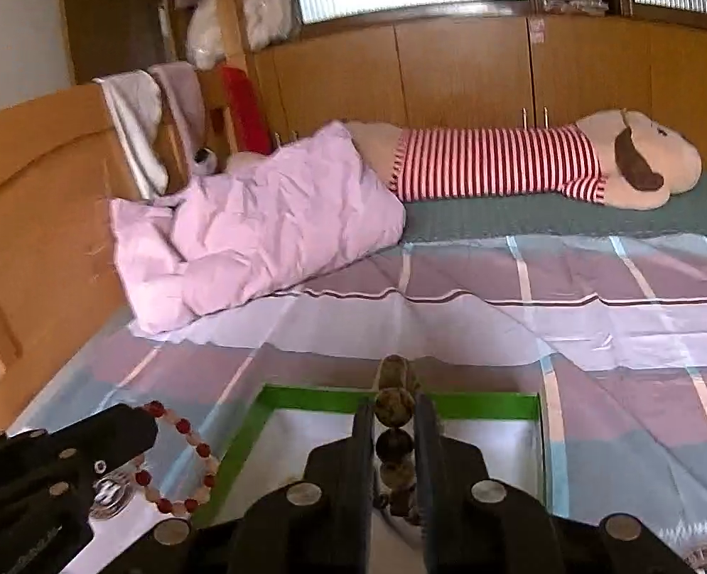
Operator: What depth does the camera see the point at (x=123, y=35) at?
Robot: 198.7 centimeters.
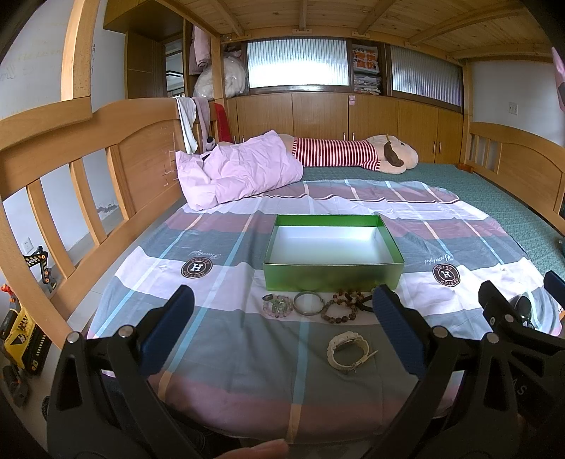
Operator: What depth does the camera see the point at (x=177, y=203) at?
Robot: 82.0 centimeters.
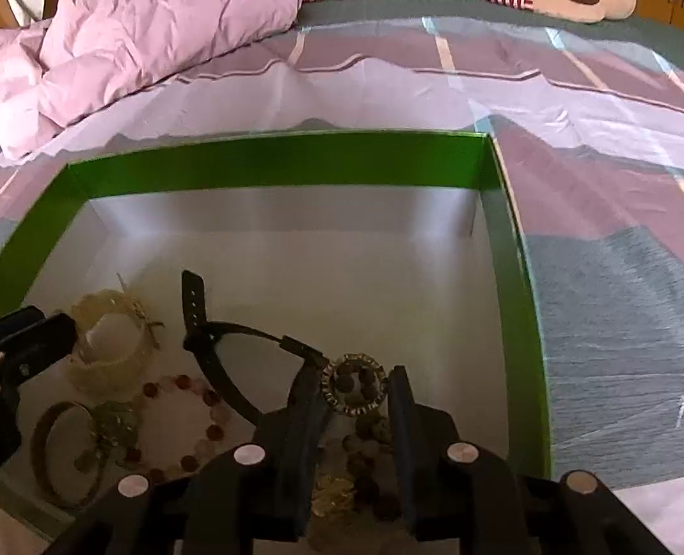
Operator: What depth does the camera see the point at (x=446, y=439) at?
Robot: 8.3 centimeters.
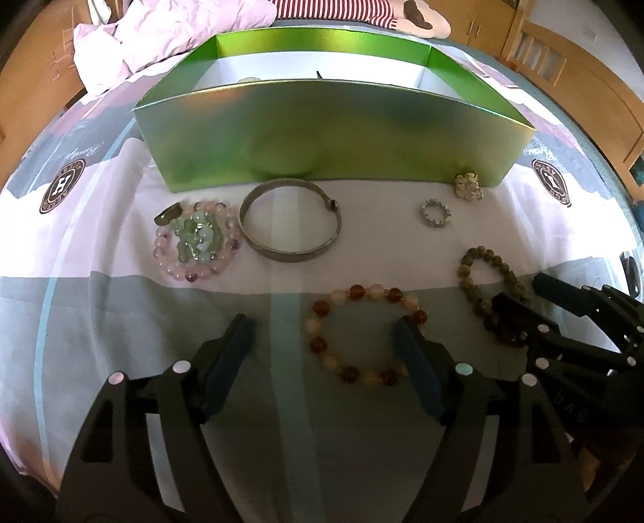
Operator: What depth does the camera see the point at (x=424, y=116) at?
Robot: 11.9 centimeters.
